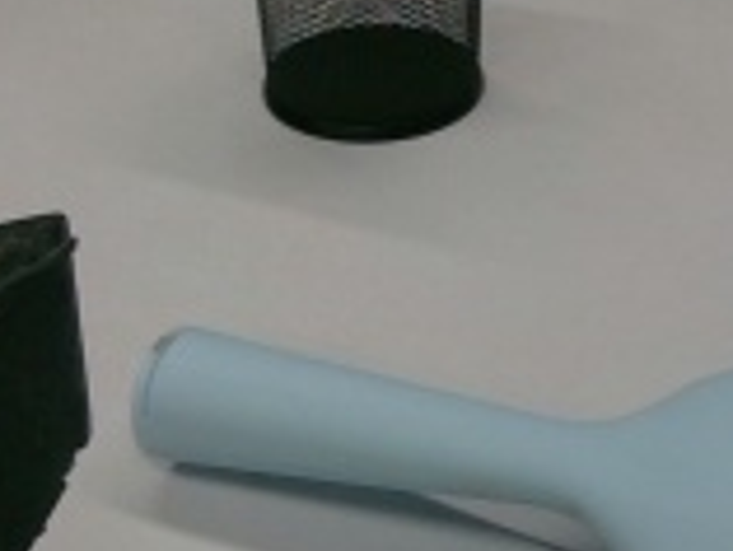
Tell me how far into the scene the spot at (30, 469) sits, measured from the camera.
0.08 meters

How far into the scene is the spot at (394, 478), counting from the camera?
0.21 meters

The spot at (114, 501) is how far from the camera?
0.24 meters

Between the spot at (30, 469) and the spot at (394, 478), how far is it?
0.14 meters

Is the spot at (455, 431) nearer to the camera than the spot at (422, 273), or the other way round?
the spot at (455, 431)

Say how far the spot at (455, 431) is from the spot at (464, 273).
0.09 meters

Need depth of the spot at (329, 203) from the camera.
0.32 meters

